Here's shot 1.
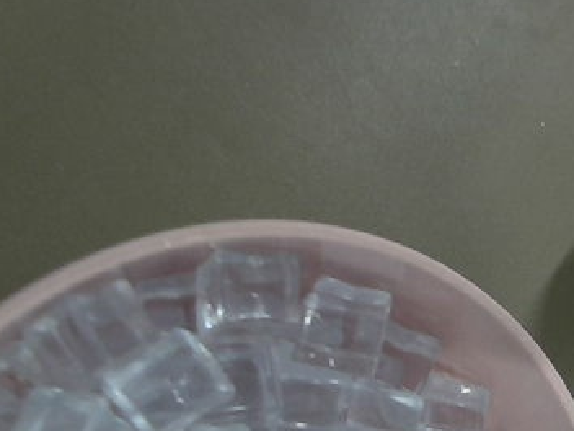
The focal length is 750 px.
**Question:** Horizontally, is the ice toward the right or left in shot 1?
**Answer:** Left.

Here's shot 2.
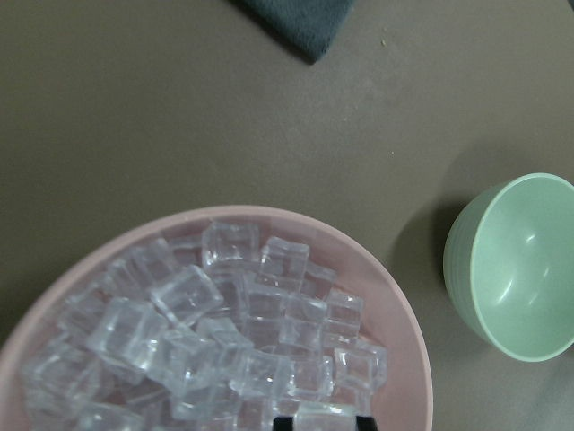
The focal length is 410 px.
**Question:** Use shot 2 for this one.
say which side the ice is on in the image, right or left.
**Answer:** Left.

